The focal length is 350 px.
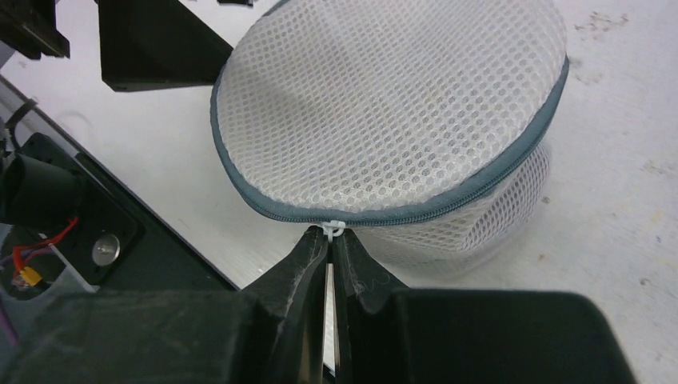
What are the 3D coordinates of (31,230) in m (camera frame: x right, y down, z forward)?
(-0.311, 0.040, 0.350)

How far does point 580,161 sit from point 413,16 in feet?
0.598

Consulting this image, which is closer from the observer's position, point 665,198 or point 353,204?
point 353,204

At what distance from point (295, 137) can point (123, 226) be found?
26.1 cm

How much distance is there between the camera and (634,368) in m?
0.216

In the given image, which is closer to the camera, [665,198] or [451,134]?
[451,134]

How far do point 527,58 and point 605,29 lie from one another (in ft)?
0.697

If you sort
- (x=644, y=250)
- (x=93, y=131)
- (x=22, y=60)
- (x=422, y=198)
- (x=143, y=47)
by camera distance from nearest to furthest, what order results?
(x=422, y=198) < (x=143, y=47) < (x=644, y=250) < (x=93, y=131) < (x=22, y=60)

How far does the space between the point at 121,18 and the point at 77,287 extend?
0.889 feet

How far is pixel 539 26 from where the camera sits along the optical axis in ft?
0.474

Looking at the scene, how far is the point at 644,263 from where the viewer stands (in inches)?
9.04

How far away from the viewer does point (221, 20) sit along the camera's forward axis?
15.07 inches

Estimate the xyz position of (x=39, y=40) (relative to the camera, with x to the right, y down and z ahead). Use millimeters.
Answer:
(-126, -64, 145)

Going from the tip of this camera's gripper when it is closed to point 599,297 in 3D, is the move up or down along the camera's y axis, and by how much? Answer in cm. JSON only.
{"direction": "down", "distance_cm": 5.3}

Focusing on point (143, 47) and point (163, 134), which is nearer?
point (143, 47)

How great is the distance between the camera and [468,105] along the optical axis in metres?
0.140

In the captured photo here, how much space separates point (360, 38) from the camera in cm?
16.9

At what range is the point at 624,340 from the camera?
221mm

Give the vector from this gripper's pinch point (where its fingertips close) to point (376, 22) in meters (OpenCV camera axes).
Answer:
(0.023, -0.101, 0.021)

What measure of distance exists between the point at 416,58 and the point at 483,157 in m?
0.055

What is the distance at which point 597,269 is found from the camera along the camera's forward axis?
23.5 centimetres

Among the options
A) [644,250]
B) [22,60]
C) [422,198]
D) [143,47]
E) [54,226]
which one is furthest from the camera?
[22,60]

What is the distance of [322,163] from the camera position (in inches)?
5.57

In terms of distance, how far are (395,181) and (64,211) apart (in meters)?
0.349

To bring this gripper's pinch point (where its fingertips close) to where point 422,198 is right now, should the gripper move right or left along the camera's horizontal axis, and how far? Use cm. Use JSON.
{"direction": "right", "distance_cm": 3.5}

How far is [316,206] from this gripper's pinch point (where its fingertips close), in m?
0.022

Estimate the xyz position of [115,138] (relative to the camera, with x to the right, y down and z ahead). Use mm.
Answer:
(-239, -58, 372)
